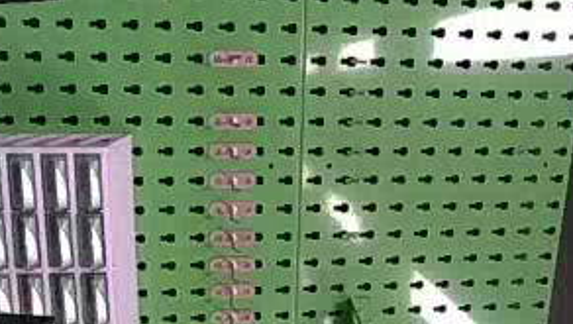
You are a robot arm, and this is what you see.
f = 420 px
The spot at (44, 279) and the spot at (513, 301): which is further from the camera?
spot at (513, 301)
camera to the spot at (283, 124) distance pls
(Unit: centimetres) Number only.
72.1
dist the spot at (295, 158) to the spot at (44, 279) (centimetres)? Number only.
41.1
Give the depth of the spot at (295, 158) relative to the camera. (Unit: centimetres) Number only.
71.4
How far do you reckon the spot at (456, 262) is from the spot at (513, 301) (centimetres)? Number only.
14.7
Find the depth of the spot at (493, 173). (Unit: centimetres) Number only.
77.3
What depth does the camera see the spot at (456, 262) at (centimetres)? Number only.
79.6
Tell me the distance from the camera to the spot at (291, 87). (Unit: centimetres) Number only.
70.9
